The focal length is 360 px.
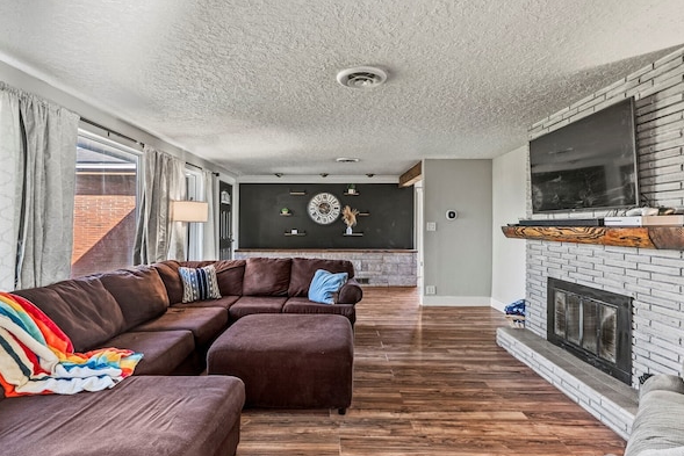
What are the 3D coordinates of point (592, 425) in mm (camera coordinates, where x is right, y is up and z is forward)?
(1531, -1207, 2240)

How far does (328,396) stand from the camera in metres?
2.32

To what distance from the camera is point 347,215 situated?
7697 mm

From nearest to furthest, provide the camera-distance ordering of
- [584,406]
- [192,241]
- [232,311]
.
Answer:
[584,406]
[232,311]
[192,241]

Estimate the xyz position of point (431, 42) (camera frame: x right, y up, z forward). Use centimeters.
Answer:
(50, 103, 206)

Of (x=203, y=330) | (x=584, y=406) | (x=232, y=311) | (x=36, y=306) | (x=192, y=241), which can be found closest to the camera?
(x=36, y=306)

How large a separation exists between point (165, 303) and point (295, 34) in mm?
2576

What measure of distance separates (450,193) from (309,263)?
2.60m

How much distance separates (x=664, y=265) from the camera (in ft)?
7.26

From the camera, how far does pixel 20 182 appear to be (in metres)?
2.32

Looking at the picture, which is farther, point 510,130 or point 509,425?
point 510,130

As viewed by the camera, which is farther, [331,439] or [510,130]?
[510,130]

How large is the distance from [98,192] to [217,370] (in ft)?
7.64

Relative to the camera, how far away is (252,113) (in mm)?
3339

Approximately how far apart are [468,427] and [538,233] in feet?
5.97

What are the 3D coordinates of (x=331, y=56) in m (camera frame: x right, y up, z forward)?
(-0.07, 1.04, 2.23)

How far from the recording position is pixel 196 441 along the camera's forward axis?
1296 millimetres

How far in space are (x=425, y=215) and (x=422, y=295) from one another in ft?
4.07

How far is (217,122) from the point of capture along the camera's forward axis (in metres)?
3.64

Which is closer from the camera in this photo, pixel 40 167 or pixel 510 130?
pixel 40 167

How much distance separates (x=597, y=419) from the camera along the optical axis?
2295 millimetres

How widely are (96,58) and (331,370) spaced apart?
243cm

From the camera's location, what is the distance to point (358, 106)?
316 centimetres
